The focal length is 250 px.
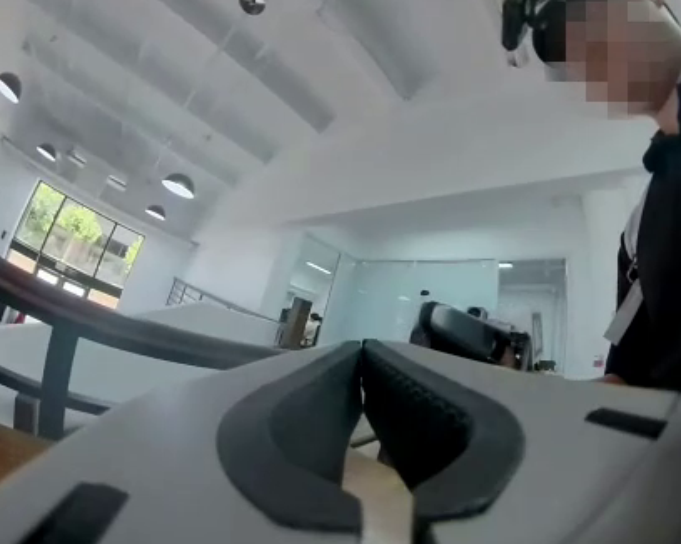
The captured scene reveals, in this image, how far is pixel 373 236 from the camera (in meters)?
4.416

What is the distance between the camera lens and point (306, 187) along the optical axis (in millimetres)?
3130

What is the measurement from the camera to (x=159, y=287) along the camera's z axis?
5.658 m

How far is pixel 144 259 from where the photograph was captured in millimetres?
5418

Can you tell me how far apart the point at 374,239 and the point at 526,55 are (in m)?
3.449

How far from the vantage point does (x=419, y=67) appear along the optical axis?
1.945 metres

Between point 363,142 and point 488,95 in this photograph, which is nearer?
point 488,95

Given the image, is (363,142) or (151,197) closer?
(363,142)

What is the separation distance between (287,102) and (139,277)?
552.2 cm

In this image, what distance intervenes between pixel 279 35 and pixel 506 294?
4328 millimetres

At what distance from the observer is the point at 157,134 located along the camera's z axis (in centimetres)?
381.4

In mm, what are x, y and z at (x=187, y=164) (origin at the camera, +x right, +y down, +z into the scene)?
(-3227, -2107, 4513)

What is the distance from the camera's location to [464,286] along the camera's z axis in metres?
3.220

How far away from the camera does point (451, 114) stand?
5.922 ft

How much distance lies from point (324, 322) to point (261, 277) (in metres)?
1.324

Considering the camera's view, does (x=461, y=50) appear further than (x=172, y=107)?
No

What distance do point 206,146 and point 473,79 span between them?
14.745ft

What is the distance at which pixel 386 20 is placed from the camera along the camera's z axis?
1.539 metres

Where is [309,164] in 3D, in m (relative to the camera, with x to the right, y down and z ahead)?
(-0.444, -1.468, 3.236)

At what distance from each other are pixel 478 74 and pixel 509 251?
216.5 cm

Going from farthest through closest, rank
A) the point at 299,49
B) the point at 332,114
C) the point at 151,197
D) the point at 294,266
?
the point at 151,197 → the point at 294,266 → the point at 332,114 → the point at 299,49

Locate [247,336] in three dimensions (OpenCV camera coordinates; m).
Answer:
(-0.814, 0.581, 2.201)

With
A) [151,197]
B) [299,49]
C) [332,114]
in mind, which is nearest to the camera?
[299,49]
